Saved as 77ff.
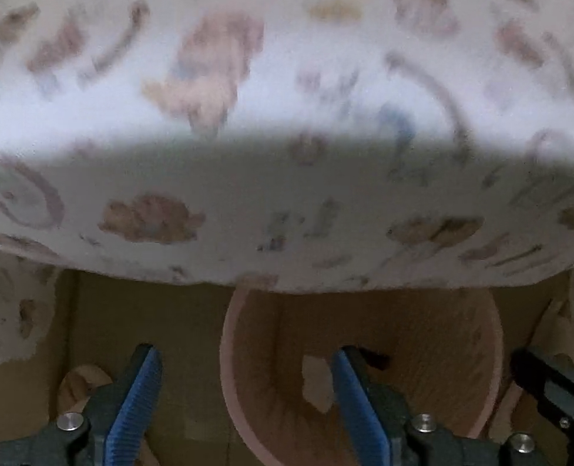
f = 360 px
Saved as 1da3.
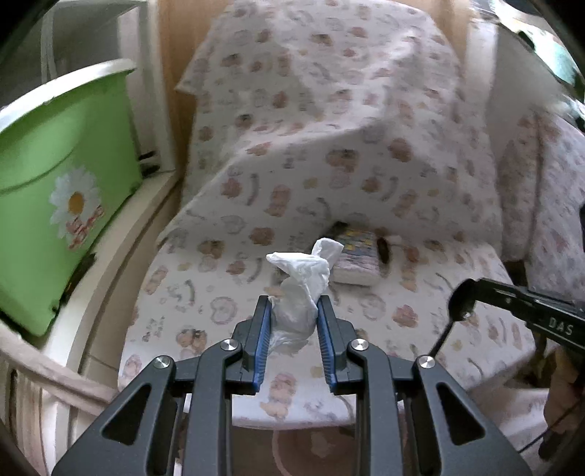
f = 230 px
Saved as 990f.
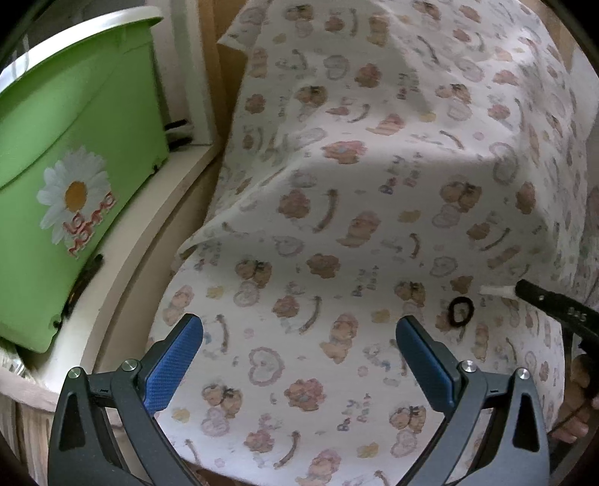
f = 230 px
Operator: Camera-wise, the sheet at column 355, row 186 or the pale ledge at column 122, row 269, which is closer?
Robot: Should be the sheet.
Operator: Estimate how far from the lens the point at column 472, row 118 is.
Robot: That's 0.138m.
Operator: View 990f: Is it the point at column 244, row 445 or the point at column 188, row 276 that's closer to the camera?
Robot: The point at column 244, row 445 is nearer.
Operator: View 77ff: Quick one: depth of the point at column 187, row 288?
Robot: Maybe 0.483m.
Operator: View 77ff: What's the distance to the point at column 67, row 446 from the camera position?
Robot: 0.056m.
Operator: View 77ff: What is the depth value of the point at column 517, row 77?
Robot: Maybe 0.097m.
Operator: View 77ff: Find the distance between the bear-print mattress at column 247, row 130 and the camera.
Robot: About 0.081m.
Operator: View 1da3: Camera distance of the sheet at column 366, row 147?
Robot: Maybe 0.223m.
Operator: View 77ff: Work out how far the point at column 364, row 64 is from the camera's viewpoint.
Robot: 0.091m, roughly.
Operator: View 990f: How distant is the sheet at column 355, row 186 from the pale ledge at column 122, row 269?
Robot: Around 0.269m.
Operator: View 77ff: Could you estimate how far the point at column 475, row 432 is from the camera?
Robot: Estimated at 0.242m.
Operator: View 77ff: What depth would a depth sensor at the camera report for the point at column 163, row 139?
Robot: The depth is 0.080m.
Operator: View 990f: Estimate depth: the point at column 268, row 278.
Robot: Maybe 0.233m.
